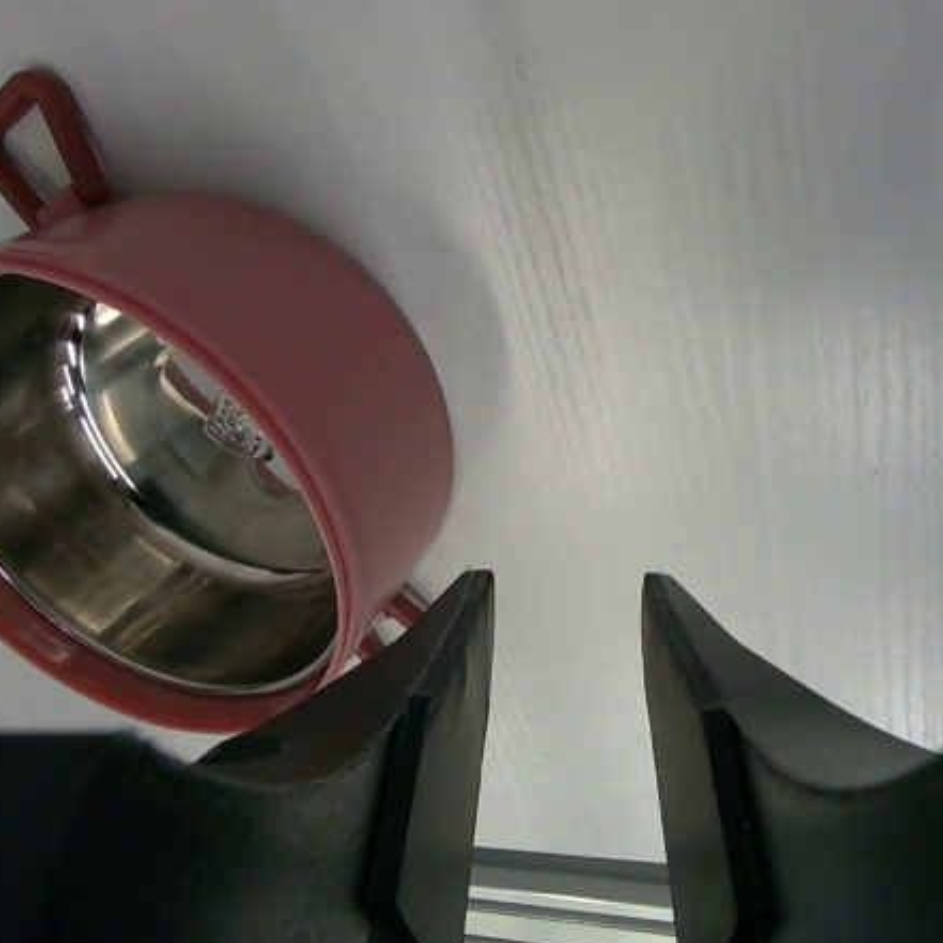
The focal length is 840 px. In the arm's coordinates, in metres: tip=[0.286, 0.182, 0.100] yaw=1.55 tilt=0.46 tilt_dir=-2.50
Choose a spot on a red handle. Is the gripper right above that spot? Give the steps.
Red handle: at (33, 88)
Where the gripper would land: (666, 395)
Gap right in the picture ≈ -0.176 m
Gap up in the picture ≈ 0.074 m
Picture right, in the arm's axes = (cos(yaw), sin(yaw)) = (cos(1.55), sin(1.55)) = (0.021, 1.000)
Picture up, in the arm's axes = (-sin(yaw), cos(yaw)) = (-1.000, 0.021)
Move = gap right × picture right + gap up × picture up = -0.176 × (0.021, 1.000) + 0.074 × (-1.000, 0.021) = (-0.078, -0.174) m
Goal = tip + move = (0.286, 0.182) + (-0.078, -0.174) = (0.208, 0.008) m
Distance to move = √((-0.078)² + (-0.174)²) = 0.191 m
Lined up (within 0.02 m)? 0.191 ≥ 0.02, so no
